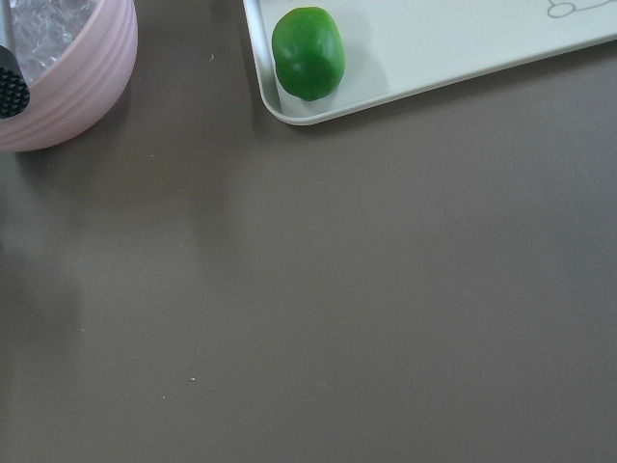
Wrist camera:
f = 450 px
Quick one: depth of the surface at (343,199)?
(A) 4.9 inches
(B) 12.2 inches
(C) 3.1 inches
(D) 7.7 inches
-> (B) 12.2 inches
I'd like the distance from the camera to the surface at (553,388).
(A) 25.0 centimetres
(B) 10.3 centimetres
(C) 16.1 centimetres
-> (A) 25.0 centimetres
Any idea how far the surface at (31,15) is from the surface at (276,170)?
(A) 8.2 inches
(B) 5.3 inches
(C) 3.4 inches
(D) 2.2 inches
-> (A) 8.2 inches
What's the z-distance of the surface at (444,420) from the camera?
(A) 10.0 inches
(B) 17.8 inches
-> (A) 10.0 inches
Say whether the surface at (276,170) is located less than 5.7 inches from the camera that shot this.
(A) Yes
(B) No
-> (B) No
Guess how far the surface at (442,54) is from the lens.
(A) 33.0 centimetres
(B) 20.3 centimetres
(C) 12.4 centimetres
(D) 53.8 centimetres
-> (A) 33.0 centimetres
